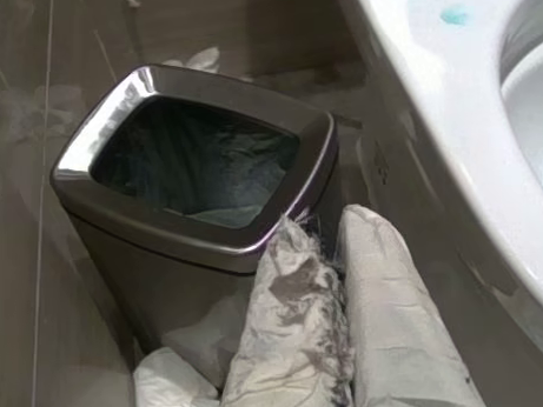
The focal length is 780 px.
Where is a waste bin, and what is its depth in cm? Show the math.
Position in the image: (196, 159)
Edge pixels: (117, 300), (272, 92)
Size in pixels = sqrt((272 - 117)**2 + (300 - 92)**2) = 259 px
Physical size ~ 23.6 cm
Depth = focal length * physical size / size in pixels = 780 * 23.6 / 259 = 71.1 cm
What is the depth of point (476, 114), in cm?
47.9
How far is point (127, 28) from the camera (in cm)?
105.4
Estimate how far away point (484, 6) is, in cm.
52.8
